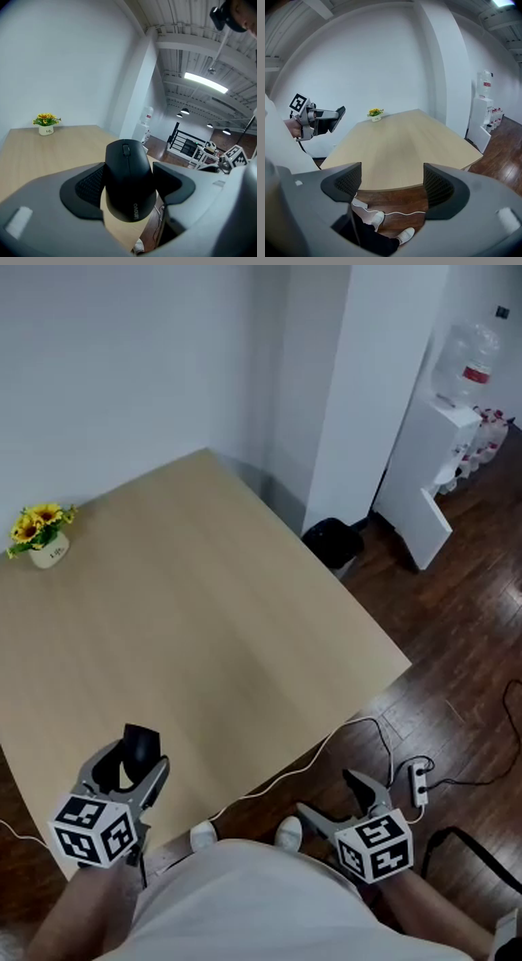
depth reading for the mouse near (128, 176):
0.3 feet.
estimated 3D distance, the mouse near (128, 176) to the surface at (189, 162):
11.9 feet.
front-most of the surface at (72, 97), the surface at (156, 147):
The surface at (72, 97).
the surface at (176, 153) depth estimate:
9.3 feet.
